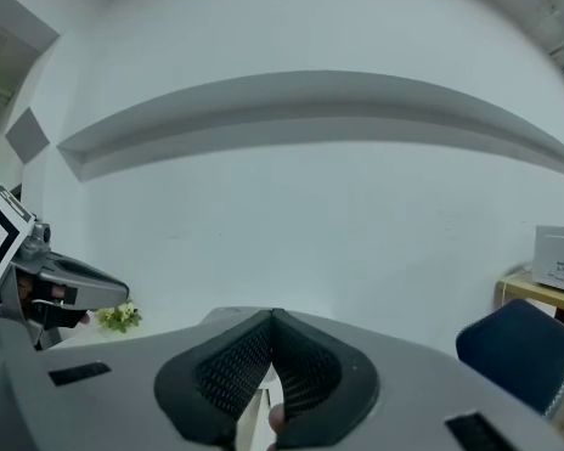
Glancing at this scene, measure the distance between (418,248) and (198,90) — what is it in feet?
2.899

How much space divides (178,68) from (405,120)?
0.806 meters

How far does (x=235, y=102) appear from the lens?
52.5 centimetres

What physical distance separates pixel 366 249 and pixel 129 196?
2.912ft

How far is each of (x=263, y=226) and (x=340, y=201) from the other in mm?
260

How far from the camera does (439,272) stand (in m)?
0.572

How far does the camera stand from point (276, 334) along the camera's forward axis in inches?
3.84

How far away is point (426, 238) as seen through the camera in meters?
0.570

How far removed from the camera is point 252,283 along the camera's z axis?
57.9cm

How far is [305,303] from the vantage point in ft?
1.901

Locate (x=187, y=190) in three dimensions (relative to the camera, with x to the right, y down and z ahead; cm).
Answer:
(-32.1, -12.0, 57.5)

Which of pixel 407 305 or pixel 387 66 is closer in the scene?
pixel 387 66

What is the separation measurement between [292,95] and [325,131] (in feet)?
0.529

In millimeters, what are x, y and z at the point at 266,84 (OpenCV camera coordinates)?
(-40, -413, 456)

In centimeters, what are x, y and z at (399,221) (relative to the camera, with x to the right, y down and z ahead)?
(39.8, -1.0, 57.0)

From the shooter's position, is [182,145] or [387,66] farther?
[182,145]

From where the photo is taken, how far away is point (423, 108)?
549mm

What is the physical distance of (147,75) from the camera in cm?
41.7

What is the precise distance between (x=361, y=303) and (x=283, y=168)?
520 millimetres

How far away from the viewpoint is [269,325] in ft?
0.329

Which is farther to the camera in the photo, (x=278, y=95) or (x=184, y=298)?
(x=184, y=298)
